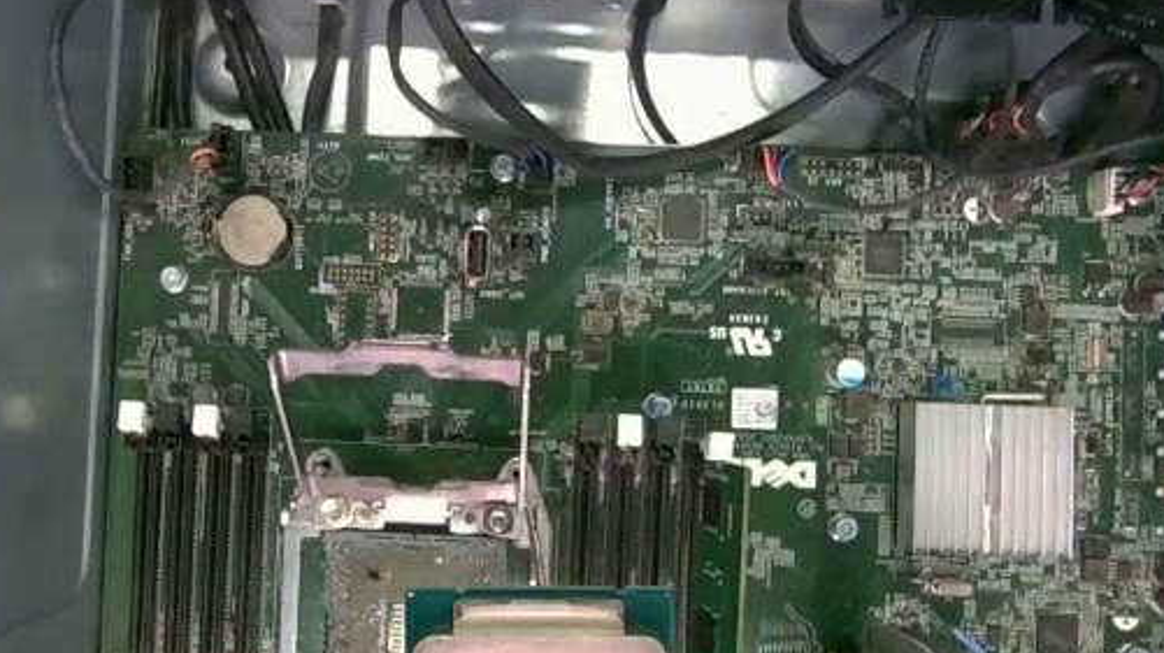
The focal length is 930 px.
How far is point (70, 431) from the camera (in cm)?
24.9
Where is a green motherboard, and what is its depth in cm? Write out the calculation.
Location: (693, 307)
Edge pixels: (110, 470), (1158, 470)
Apparent size = 1158 − 110 = 1048 px
Actual size ≈ 29.8 cm
Depth = focal length × actual size ÷ apparent size = 930 × 29.8 ÷ 1048 = 26.4 cm
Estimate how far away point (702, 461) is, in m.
0.250
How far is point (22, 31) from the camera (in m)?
0.214
